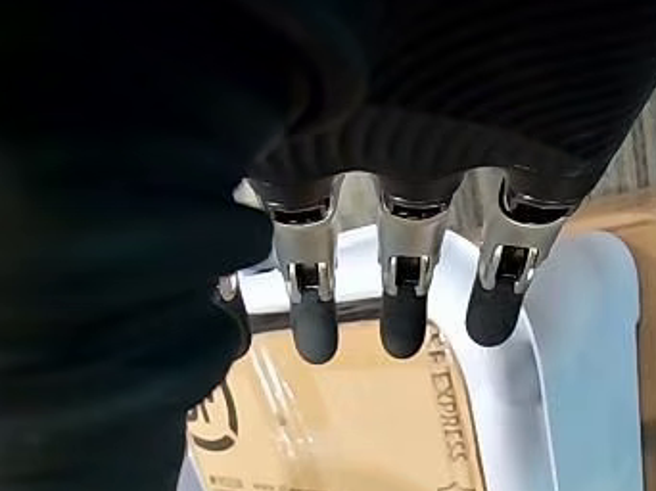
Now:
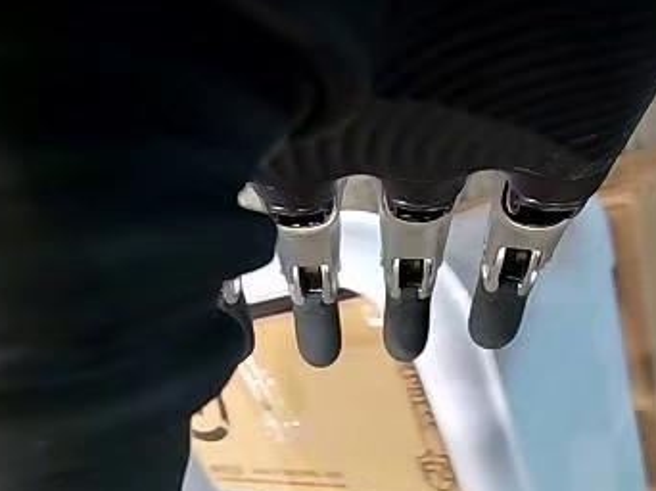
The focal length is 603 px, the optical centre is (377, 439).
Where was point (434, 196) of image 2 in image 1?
on the gripper
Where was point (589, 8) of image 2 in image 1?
on the gripper
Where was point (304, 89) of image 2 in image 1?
on the gripper
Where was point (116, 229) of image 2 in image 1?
on the gripper
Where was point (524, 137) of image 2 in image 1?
on the gripper
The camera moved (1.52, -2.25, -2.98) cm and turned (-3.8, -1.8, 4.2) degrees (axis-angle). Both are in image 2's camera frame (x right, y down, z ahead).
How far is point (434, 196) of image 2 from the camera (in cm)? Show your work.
In image 1: it moves with the camera, so can't triangulate
Depth ≈ 12.4 cm
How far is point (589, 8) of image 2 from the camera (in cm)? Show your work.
In image 1: it moves with the camera, so can't triangulate
Depth ≈ 5.9 cm
